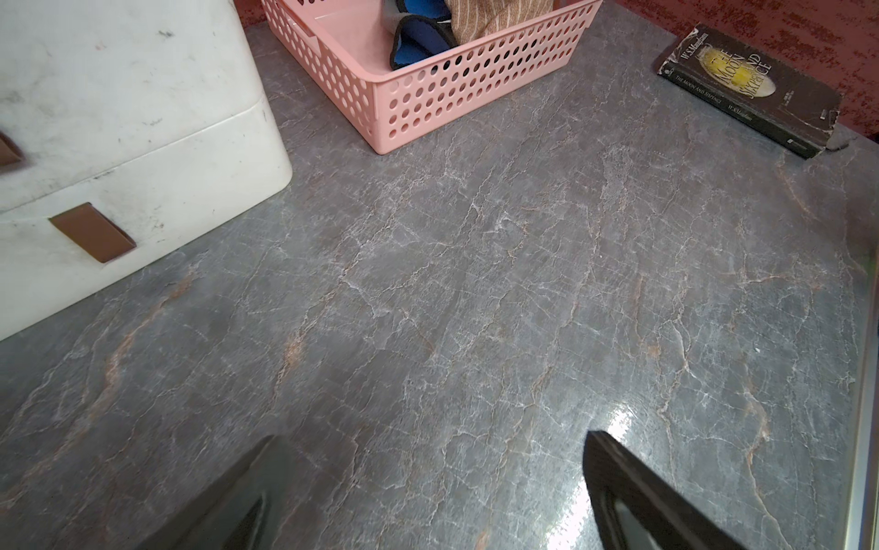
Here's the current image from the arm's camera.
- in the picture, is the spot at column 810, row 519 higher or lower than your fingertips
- lower
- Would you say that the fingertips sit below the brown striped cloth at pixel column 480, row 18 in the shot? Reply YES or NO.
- YES
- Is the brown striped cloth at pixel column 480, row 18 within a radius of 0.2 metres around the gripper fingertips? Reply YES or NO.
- NO
